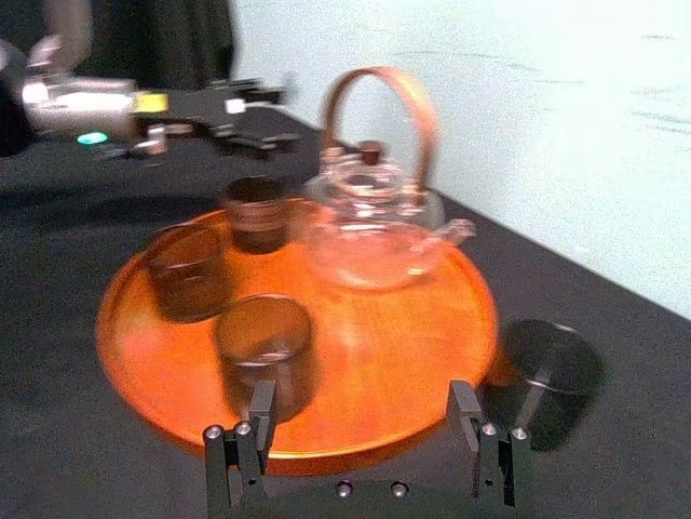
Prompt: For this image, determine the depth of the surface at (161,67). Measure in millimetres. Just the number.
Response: 987

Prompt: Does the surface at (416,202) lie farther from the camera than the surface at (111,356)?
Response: yep

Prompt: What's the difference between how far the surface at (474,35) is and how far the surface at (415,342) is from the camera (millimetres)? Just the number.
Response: 159

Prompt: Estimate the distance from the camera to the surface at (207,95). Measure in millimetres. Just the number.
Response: 420

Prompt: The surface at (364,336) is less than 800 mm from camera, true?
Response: yep

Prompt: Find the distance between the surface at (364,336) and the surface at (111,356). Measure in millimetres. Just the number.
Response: 191

